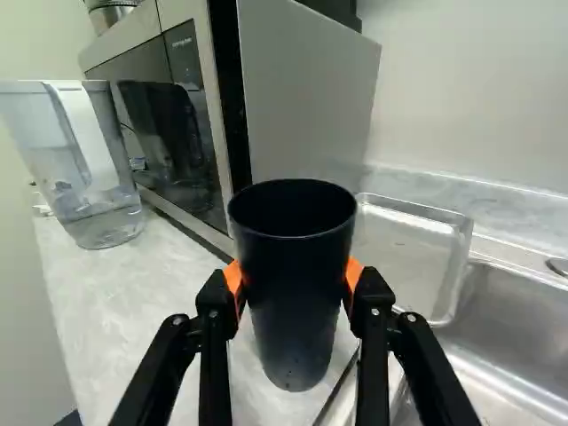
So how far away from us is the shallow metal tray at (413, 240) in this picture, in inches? Its depth is about 15.3in.
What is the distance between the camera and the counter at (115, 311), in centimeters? It's about 26.1cm away.
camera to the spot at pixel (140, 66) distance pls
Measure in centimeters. Close to 25.8cm.
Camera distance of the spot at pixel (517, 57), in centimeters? Roughly 33.4cm.
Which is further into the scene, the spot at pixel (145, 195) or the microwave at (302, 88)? My answer is the spot at pixel (145, 195).
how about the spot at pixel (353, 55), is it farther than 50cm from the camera No.
